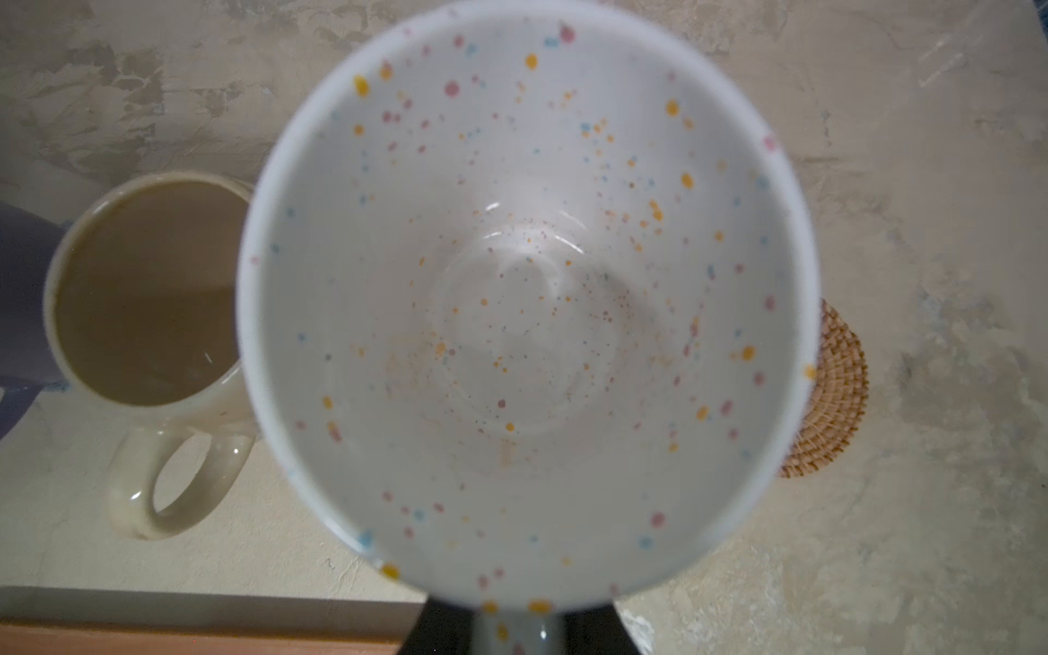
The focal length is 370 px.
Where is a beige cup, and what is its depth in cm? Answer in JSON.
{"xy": [143, 265], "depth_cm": 15.3}
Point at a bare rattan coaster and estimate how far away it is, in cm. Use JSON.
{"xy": [835, 405], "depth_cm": 20.6}
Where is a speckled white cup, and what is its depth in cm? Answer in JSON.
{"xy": [529, 280], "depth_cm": 11.9}
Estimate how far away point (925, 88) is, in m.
0.252
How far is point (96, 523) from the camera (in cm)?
20.5
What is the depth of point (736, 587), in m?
0.194
